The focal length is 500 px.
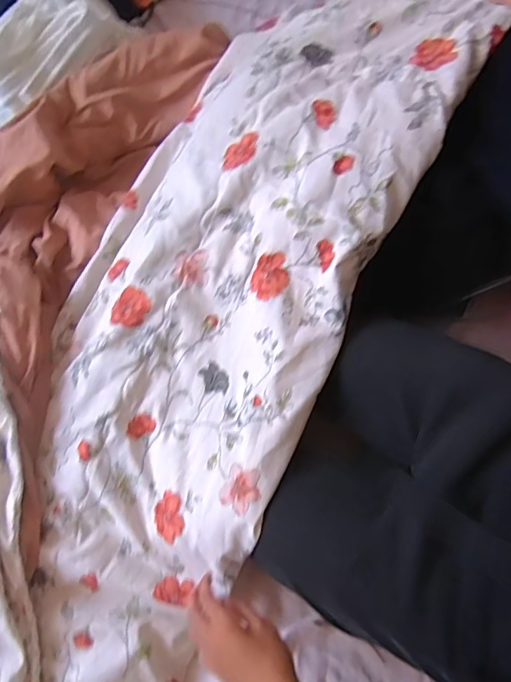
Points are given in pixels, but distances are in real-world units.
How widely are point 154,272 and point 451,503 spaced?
0.43 metres

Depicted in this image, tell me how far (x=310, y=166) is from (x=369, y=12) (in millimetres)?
240

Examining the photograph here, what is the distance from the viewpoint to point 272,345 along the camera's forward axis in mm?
602

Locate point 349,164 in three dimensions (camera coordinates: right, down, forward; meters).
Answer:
(0.111, -0.209, 0.600)

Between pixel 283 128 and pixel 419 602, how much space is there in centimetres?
54.6

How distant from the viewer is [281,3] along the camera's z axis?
832mm

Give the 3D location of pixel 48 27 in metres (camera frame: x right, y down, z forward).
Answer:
(-0.292, -0.440, 0.703)

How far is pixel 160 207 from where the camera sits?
2.211 ft

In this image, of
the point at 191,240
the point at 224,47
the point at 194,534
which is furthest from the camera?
the point at 224,47

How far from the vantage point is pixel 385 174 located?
0.59 m

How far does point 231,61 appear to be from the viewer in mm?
745

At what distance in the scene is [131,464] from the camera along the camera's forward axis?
620 millimetres

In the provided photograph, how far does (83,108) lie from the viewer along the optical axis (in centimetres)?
72.1

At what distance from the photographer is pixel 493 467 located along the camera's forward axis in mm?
465

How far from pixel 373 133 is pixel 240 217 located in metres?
0.19

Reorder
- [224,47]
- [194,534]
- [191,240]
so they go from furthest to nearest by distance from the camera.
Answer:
[224,47] → [191,240] → [194,534]

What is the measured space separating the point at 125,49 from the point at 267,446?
1.965ft

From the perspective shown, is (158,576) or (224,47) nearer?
(158,576)

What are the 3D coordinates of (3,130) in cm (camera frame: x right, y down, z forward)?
(-35.3, -29.4, 69.5)

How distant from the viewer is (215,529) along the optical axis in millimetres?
567

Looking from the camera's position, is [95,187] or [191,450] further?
[95,187]

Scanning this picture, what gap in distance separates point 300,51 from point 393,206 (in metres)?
0.25

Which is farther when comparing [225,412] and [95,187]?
[95,187]
